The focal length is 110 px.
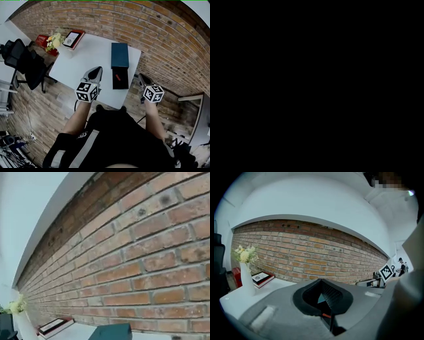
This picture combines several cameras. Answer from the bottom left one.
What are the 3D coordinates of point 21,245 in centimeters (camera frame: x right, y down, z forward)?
(-69.3, -13.2, 82.8)

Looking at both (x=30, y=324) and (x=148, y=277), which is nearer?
(x=148, y=277)

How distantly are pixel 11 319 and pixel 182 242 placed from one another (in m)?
1.87

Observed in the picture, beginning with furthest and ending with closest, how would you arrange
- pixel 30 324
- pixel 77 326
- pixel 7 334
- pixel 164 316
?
pixel 7 334
pixel 77 326
pixel 30 324
pixel 164 316

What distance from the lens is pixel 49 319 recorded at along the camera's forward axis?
1066 millimetres

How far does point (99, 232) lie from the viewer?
1.666ft

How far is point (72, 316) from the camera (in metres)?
0.72

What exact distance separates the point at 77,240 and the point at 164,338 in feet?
1.97

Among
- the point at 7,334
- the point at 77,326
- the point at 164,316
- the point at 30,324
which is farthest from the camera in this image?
the point at 7,334

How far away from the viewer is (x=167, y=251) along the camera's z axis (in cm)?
34.8

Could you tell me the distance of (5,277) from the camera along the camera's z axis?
2.10m

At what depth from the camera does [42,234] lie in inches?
28.53

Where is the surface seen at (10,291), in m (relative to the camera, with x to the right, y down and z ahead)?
(-2.279, 0.721, 2.058)

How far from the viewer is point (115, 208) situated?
450 mm

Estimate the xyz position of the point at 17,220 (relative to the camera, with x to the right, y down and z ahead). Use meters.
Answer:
(-0.736, -0.359, 0.836)

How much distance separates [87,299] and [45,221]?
0.51m

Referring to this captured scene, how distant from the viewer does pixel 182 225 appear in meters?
0.32

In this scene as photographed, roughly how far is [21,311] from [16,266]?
36.70 inches

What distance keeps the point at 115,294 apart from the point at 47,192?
1.846 feet

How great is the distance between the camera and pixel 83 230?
56.5cm

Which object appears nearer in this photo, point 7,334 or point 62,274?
point 62,274

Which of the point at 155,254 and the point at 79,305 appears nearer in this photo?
the point at 155,254

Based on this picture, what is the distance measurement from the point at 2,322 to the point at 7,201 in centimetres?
159.4
